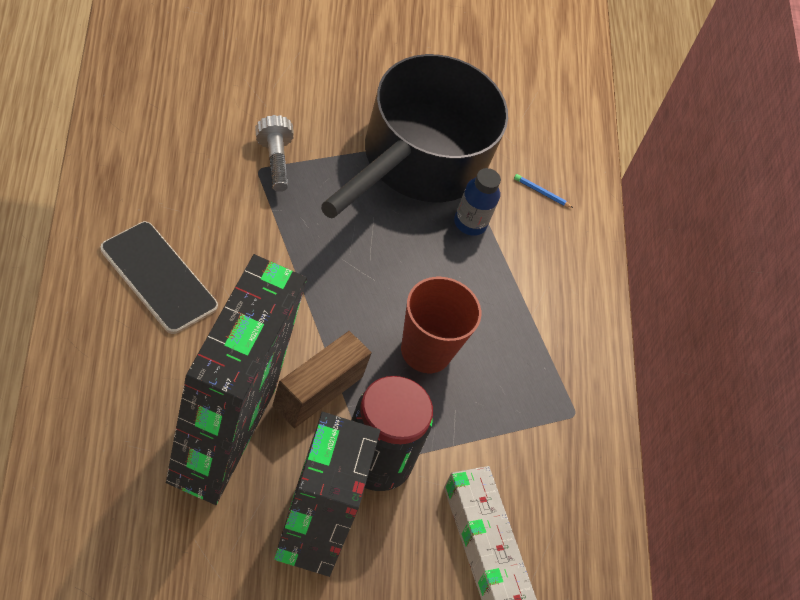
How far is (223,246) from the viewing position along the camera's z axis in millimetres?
1885

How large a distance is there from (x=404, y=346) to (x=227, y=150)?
0.359m

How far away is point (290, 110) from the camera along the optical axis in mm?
2027

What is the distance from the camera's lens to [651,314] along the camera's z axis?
2553 millimetres

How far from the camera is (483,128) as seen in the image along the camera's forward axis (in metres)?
2.049

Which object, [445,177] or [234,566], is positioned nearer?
[234,566]

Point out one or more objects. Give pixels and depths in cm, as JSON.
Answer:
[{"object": "box", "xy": [234, 378], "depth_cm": 151.6}, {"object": "phone", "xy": [159, 277], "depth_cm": 183.2}]

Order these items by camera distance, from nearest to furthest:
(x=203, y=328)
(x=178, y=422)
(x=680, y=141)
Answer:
(x=178, y=422) → (x=203, y=328) → (x=680, y=141)

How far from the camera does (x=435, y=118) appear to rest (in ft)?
6.779

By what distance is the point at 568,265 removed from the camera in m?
1.981

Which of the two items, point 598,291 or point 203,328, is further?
point 598,291

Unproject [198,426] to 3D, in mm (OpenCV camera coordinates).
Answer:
(-204, 128, 1575)

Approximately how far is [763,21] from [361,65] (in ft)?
1.961

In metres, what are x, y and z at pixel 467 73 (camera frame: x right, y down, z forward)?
(0.088, -0.294, 2.017)

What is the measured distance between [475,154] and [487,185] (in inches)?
1.82

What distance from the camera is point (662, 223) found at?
8.402 feet

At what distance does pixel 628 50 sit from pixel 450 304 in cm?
165.2

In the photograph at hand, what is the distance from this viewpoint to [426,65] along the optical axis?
2.015 m
